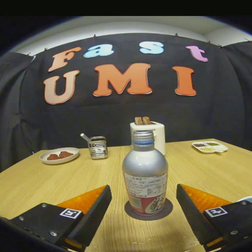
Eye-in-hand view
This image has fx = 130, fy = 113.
Query: i wonder if the bottle at (x=144, y=169) is wider than 3 centimeters
Result: yes
Query: What's the depth of the bottle at (x=144, y=169) in this frame? A rough figure will do. Reply in plain English.
Result: The bottle at (x=144, y=169) sits about 16 centimeters away.
Query: What distance separates the bottle at (x=144, y=169) from the table at (x=49, y=180)? A rough figure will do. Reply in plain English.
Result: Best guess: 34 centimeters.
Query: Find the distance between the table at (x=49, y=180) and the camera. A rough figure will do. Reply in plain English.
Result: Depth: 32 centimeters.
